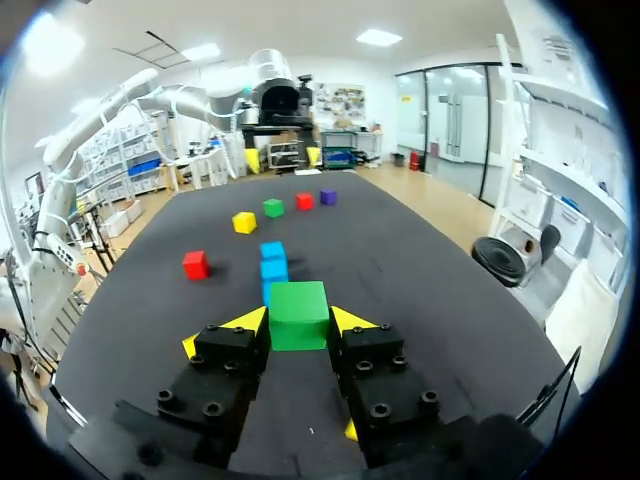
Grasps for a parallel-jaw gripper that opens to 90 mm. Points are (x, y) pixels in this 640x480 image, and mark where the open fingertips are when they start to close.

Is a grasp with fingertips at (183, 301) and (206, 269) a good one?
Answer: No

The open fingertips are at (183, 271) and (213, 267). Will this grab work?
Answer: Yes

